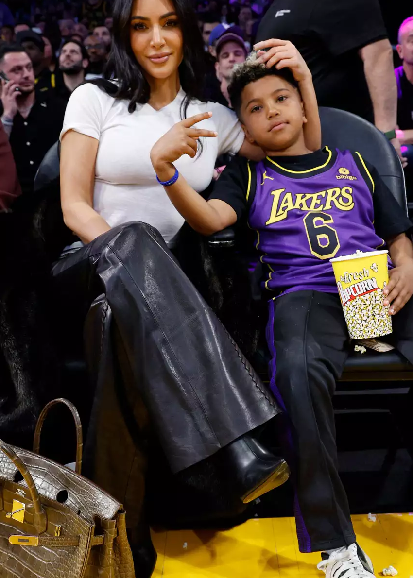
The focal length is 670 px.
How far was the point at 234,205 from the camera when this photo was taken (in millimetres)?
1789

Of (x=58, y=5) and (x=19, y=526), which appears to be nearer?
(x=19, y=526)

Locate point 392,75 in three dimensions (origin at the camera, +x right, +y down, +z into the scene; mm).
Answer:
(655, -752, 2377)

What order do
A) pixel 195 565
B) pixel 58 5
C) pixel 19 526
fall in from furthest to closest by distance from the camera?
1. pixel 58 5
2. pixel 195 565
3. pixel 19 526

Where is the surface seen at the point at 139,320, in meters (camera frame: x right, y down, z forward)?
(-0.14, 0.07, 1.39)

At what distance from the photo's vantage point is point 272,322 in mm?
1657

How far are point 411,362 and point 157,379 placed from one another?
0.60 metres

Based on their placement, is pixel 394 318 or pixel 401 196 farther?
pixel 401 196

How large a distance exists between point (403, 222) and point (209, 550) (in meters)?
1.00

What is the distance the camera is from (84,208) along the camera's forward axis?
1.77m

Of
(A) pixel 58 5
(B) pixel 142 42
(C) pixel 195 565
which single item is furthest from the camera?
(A) pixel 58 5

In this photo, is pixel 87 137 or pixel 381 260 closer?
pixel 381 260

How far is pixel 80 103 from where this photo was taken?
1868mm

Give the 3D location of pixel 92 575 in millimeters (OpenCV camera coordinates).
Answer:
(-222, 557, 1288)

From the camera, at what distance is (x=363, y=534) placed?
1.65 meters

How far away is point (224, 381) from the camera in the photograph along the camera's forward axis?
1364 millimetres

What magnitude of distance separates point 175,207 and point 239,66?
19.0 inches

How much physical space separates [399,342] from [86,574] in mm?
870

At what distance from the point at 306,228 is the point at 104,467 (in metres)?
0.79

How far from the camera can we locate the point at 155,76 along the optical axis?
1903 mm

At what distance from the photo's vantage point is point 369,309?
1519 millimetres

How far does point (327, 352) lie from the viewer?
1.54 metres

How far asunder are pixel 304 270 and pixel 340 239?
0.12 meters
